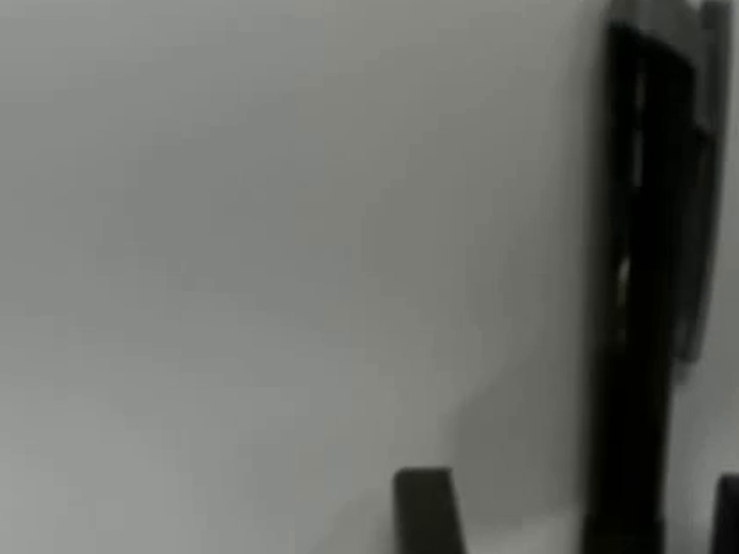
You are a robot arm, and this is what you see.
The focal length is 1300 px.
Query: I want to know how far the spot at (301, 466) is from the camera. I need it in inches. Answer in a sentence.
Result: The distance from the camera to the spot at (301, 466) is 7 in.
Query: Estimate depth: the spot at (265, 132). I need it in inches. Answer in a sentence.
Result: In this image, the depth of the spot at (265, 132) is roughly 6 in.
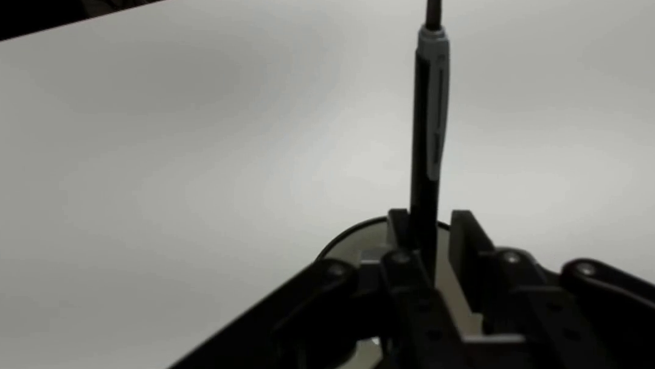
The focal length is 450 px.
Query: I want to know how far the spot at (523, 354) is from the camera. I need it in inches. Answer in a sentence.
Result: The distance from the camera to the spot at (523, 354) is 4 in.
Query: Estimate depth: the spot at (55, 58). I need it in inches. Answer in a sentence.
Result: In this image, the depth of the spot at (55, 58) is roughly 14 in.
